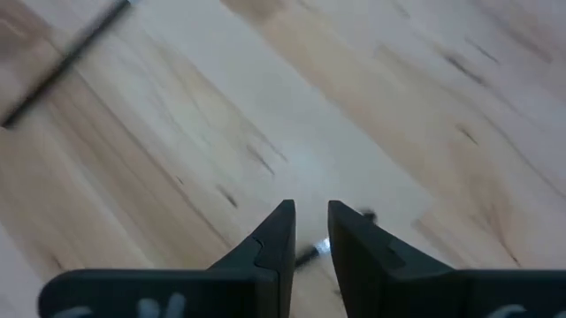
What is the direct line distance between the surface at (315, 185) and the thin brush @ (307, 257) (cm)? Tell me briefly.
Roughly 3.8 cm in a straight line.

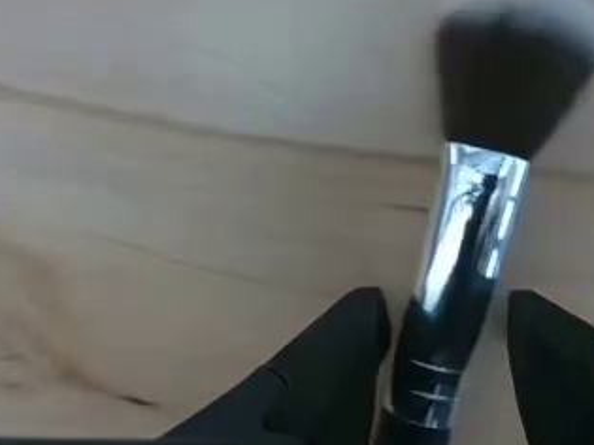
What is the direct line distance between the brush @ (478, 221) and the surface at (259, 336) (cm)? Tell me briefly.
Roughly 3.8 cm in a straight line.

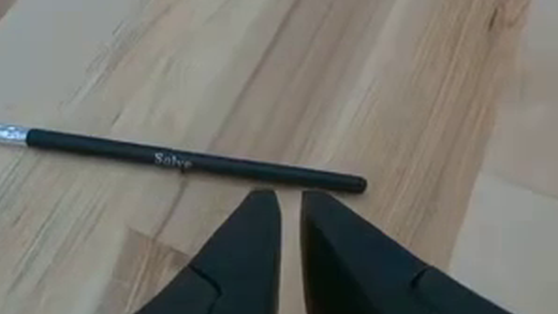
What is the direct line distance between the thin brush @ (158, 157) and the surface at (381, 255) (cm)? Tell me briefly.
Roughly 11.5 cm in a straight line.

